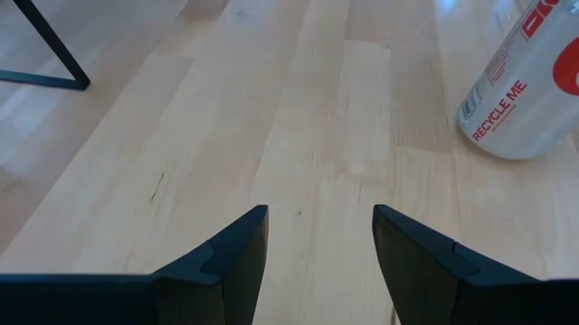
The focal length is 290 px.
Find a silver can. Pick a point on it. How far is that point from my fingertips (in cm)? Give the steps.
Where the fingertips would meet: at (319, 216), depth: about 11.0 cm
Silver can: at (535, 86), depth: about 16.4 cm
Forward = object depth - fingertip depth = 16.4 - 11.0 = 5.4 cm
Right of the fingertips: about 12.8 cm
Down from the fingertips: about -6.4 cm
Distance = sqrt(forward^2 + right^2 + down^2) = sqrt(5.4^2 + 12.8^2 + (-6.4)^2) = 15.3 cm
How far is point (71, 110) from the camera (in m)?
0.245
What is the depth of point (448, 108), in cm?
24.5
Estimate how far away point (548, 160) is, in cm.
21.6
